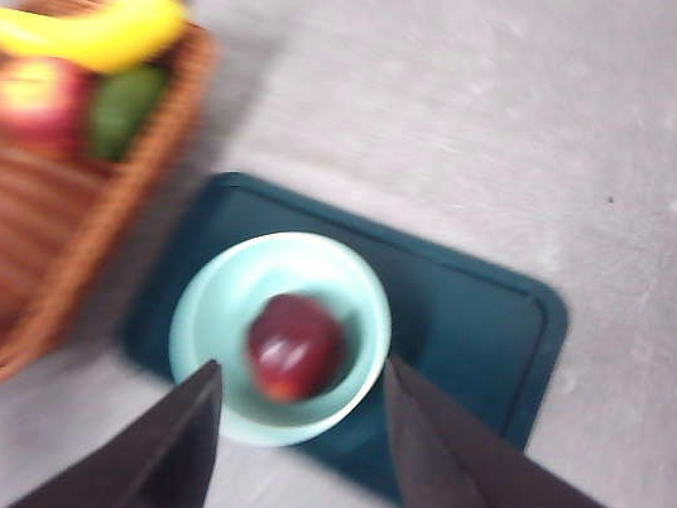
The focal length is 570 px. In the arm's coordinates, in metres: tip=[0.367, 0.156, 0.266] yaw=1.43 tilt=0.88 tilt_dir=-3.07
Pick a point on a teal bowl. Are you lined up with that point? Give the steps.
Teal bowl: at (227, 293)
Spot straight below the gripper: (398, 481)
Error right in the image ≈ -0.096 m
Error up in the image ≈ 0.108 m
Image right, in the arm's axes = (cos(yaw), sin(yaw)) = (cos(1.43), sin(1.43)) = (0.140, 0.990)
Image up, in the arm's axes = (-sin(yaw), cos(yaw)) = (-0.990, 0.140)
Move = error right × image right + error up × image up = -0.096 × (0.140, 0.990) + 0.108 × (-0.990, 0.140) = (-0.120, -0.080) m
New position = tip + move = (0.367, 0.156) + (-0.120, -0.080) = (0.247, 0.076) m
Distance to move = √((-0.120)² + (-0.080)²) = 0.144 m
Lined up (within 0.02 m)? 0.144 ≥ 0.02, so no
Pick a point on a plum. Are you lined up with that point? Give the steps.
Plum: at (297, 346)
Spot straight below the gripper: (398, 481)
Error right in the image ≈ -0.045 m
Error up in the image ≈ 0.063 m
Image right, in the arm's axes = (cos(yaw), sin(yaw)) = (cos(1.43), sin(1.43)) = (0.140, 0.990)
Image up, in the arm's axes = (-sin(yaw), cos(yaw)) = (-0.990, 0.140)
Move = error right × image right + error up × image up = -0.045 × (0.140, 0.990) + 0.063 × (-0.990, 0.140) = (-0.069, -0.036) m
New position = tip + move = (0.367, 0.156) + (-0.069, -0.036) = (0.298, 0.120) m
Distance to move = √((-0.069)² + (-0.036)²) = 0.078 m
Lined up (within 0.02 m)? 0.078 ≥ 0.02, so no
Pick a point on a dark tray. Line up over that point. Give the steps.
Dark tray: at (476, 324)
Spot straight below the gripper: (398, 481)
Error right in the image ≈ 0.056 m
Error up in the image ≈ 0.090 m
Image right, in the arm's axes = (cos(yaw), sin(yaw)) = (cos(1.43), sin(1.43)) = (0.140, 0.990)
Image up, in the arm's axes = (-sin(yaw), cos(yaw)) = (-0.990, 0.140)
Move = error right × image right + error up × image up = 0.056 × (0.140, 0.990) + 0.090 × (-0.990, 0.140) = (-0.081, 0.068) m
New position = tip + move = (0.367, 0.156) + (-0.081, 0.068) = (0.286, 0.224) m
Distance to move = √((-0.081)² + 0.068²) = 0.106 m
Lined up before the move (within 0.02 m)? 0.106 ≥ 0.02, so no
